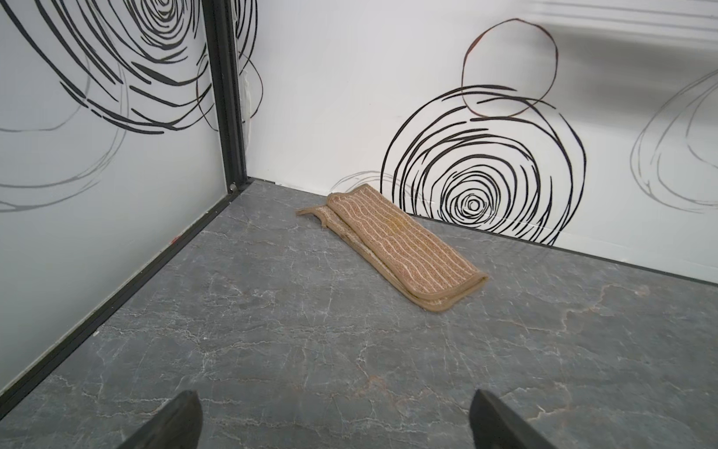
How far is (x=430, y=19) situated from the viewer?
42.6 cm

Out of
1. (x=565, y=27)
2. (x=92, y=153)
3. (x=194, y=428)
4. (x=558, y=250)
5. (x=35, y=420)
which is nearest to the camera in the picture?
(x=194, y=428)

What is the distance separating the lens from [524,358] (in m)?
0.31

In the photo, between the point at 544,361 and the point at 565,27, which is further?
the point at 565,27

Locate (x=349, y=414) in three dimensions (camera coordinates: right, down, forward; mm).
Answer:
(-9, 148, 238)

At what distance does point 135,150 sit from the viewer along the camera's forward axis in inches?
13.48

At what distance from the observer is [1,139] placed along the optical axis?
220 millimetres

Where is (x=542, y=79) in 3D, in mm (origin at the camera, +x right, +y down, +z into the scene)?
(252, -186, 435)

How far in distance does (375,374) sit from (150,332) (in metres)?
0.22

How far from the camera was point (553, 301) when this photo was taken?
1.268 ft

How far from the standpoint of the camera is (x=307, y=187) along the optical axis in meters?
0.57

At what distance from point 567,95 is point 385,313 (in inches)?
15.08

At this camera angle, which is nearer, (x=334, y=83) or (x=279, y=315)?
(x=279, y=315)

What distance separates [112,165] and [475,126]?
19.46 inches

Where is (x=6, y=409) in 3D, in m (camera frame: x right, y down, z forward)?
(-0.269, 0.131, 0.198)

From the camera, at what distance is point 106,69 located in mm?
296

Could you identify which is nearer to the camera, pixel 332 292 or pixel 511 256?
pixel 332 292

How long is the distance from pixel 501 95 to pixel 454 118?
0.07 m

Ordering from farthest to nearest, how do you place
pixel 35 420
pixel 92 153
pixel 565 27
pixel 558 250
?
pixel 558 250
pixel 565 27
pixel 92 153
pixel 35 420

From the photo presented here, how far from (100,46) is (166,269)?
22.6 cm

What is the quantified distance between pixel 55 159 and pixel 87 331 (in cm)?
15.8

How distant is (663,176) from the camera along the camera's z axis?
0.46 metres

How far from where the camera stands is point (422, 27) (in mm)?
432
